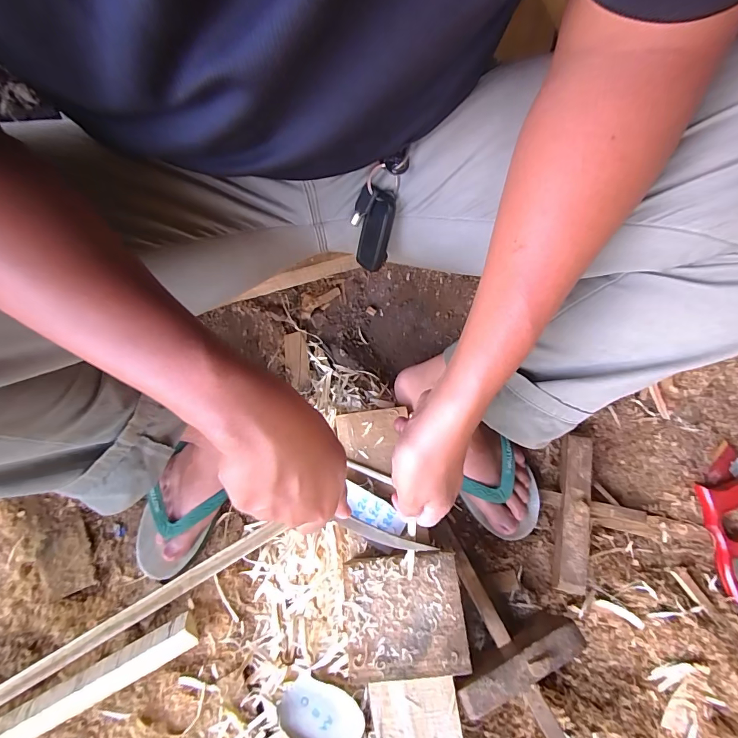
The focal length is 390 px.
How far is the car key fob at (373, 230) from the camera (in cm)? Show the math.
Edges: (382, 189), (370, 272)
Real size ≈ 7.9 cm
Size in pixels = √((382 − 370)² + (272 − 189)²) = 84 px
Distance from the camera = focal length × real size / size in pixels = 390 × 7.9 / 84 = 36.7 cm
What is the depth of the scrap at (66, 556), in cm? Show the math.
Edges: (54, 521), (76, 593)
Real size ≈ 10.0 cm
Size in pixels = √((76 − 54)² + (593 − 521)²) = 75 px
Distance from the camera = focal length × real size / size in pixels = 390 × 10.0 / 75 = 52.0 cm
